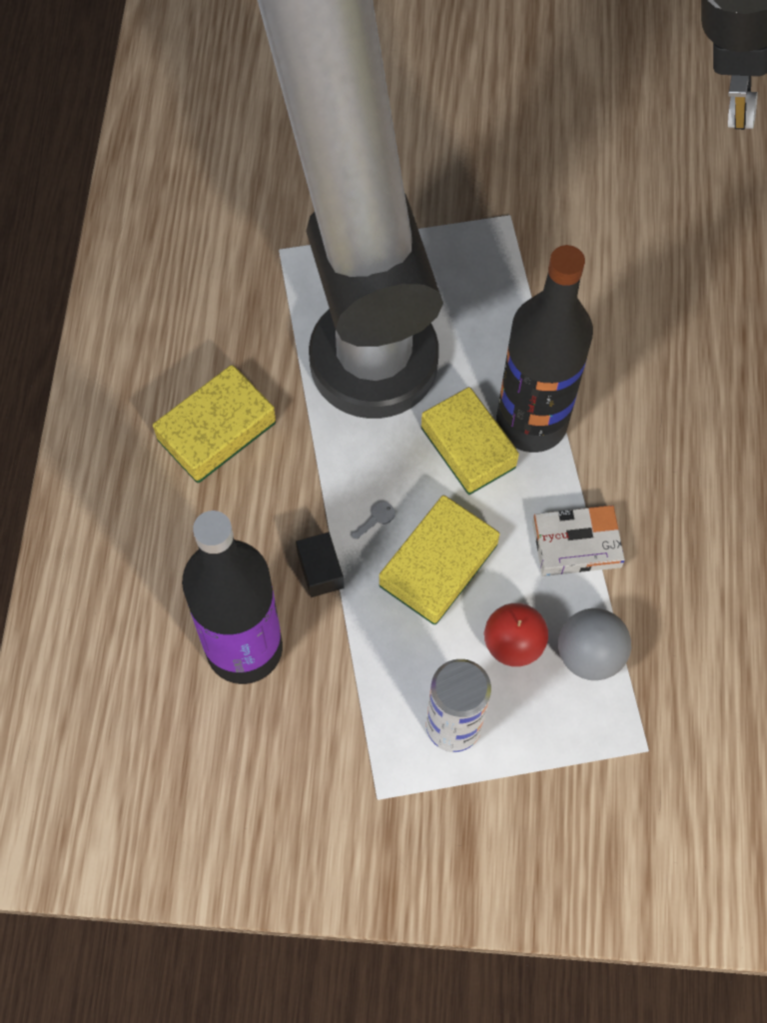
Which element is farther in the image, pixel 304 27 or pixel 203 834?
pixel 203 834

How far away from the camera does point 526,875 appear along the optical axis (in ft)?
4.328

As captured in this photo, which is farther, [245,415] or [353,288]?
[245,415]

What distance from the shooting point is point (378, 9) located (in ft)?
5.663

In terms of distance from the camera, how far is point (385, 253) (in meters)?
1.273

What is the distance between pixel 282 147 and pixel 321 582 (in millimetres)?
550

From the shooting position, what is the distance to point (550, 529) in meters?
1.430

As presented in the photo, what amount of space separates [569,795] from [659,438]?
0.392 m

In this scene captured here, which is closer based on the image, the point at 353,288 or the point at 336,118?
the point at 336,118

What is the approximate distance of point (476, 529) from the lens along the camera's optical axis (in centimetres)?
141.9

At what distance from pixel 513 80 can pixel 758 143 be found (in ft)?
0.960

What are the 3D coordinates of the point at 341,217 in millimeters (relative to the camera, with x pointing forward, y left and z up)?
(1214, 36, 249)

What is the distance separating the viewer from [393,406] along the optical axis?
148.0 cm

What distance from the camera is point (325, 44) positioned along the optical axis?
3.313ft

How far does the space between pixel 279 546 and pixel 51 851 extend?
36.5 cm

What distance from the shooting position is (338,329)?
1333mm

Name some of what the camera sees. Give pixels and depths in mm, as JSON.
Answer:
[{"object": "key", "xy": [377, 517], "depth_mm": 1455}, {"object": "ball", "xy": [594, 644], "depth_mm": 1335}]

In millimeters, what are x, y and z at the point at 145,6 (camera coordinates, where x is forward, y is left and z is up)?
(1726, 287, 608)
